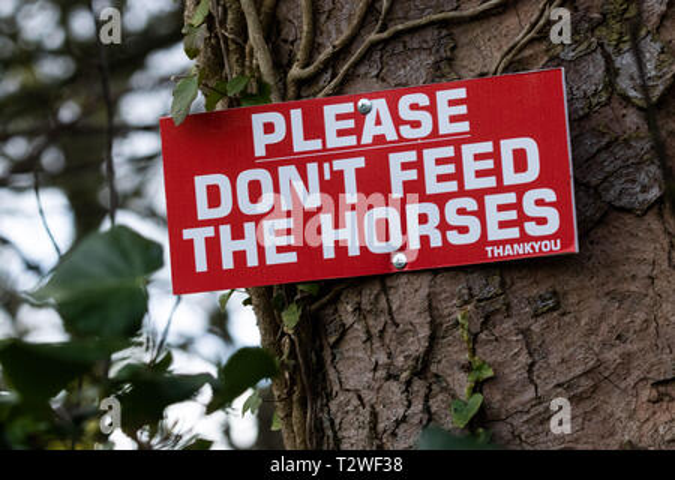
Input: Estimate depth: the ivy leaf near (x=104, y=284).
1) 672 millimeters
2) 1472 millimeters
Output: 1)
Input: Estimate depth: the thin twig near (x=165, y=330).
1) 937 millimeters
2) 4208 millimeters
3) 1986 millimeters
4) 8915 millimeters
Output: 1)
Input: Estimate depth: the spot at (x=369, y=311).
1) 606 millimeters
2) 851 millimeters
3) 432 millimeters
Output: 2)
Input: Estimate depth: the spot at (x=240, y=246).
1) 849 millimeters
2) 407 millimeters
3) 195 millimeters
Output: 1)
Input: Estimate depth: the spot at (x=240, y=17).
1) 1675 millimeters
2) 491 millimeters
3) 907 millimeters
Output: 3)
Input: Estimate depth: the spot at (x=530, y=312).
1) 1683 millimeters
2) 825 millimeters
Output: 2)
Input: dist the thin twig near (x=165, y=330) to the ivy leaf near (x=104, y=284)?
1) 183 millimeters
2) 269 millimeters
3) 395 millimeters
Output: 2)
